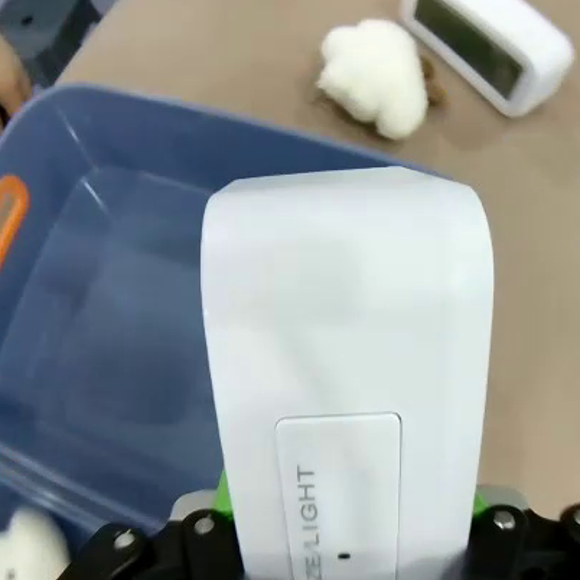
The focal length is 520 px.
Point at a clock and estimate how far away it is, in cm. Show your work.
Position in the image: (344, 338)
Endpoints: (216, 412), (485, 391)
Size in pixels = √((485 - 216)² + (412 - 391)²) = 270 px
Physical size ≈ 4.7 cm
Distance = focal length · physical size / size in pixels = 520 · 4.7 / 270 = 9.1 cm
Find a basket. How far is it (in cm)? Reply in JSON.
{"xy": [85, 310], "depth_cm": 31.4}
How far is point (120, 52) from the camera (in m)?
0.383
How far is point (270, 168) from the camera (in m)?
0.288
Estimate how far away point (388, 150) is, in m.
0.368
